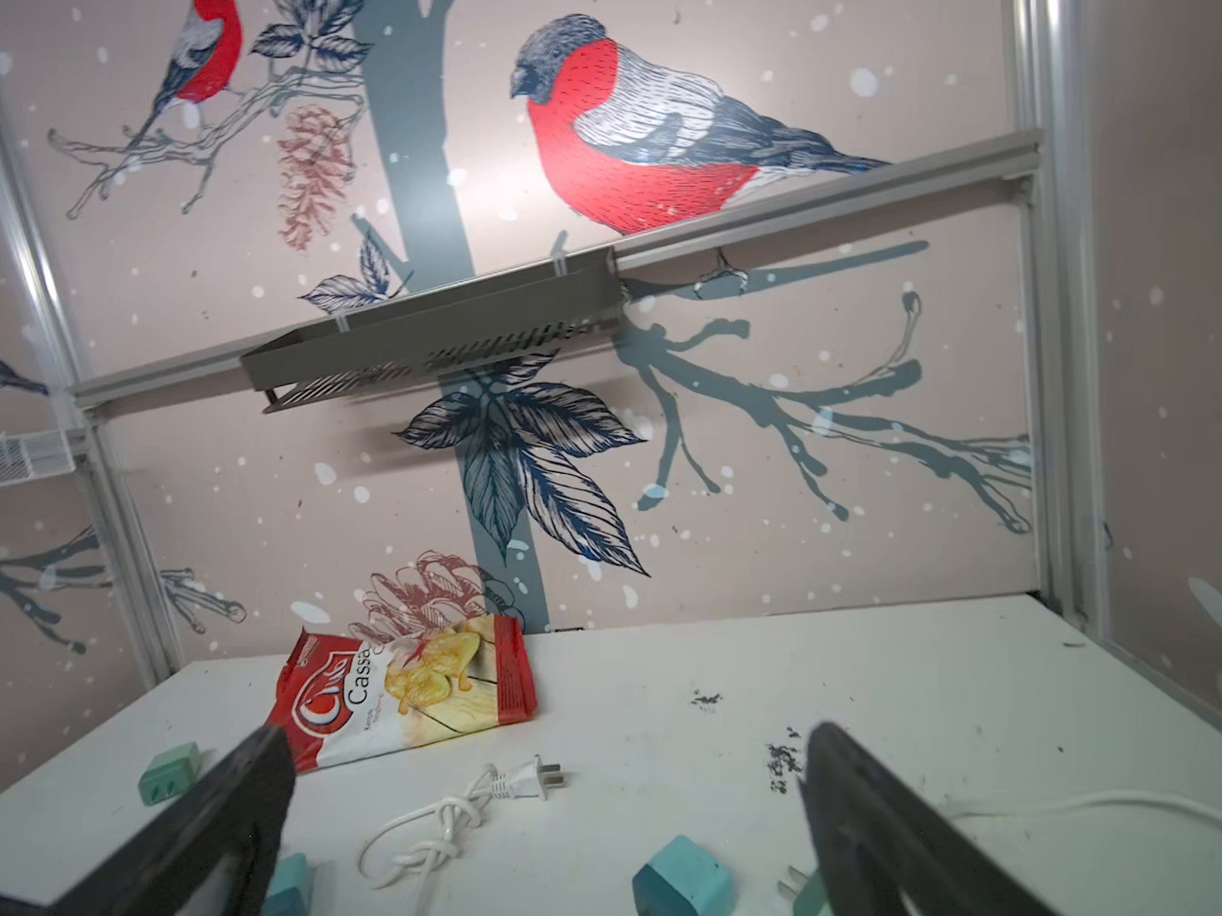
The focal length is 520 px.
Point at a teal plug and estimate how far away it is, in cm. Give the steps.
Location: (680, 884)
Endpoints: (633, 878), (732, 878)
Size in the image = 732 − 633 = 99 px
Physical size ≈ 5.7 cm
Distance = focal length × physical size ÷ size in the image = 520 × 5.7 ÷ 99 = 29.9 cm
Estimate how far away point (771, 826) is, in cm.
35.2
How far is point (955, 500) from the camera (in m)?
0.569
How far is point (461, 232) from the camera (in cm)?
64.4
